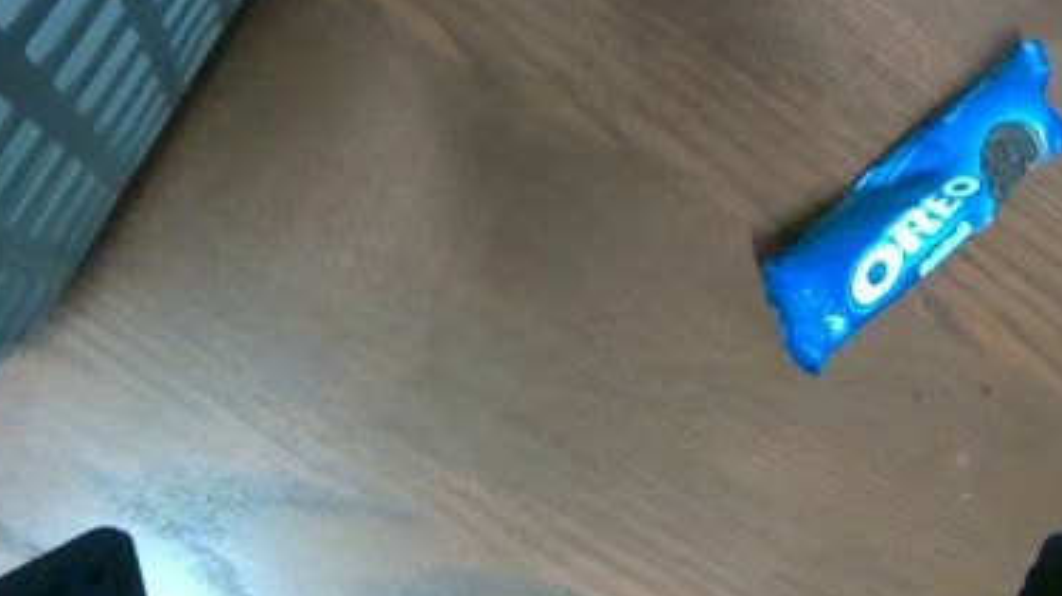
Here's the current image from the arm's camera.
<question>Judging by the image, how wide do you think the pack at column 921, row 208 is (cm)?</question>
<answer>My estimate is 5.5 centimeters.</answer>
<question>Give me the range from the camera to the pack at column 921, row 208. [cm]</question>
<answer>Somewhere near 41.1 centimeters.</answer>
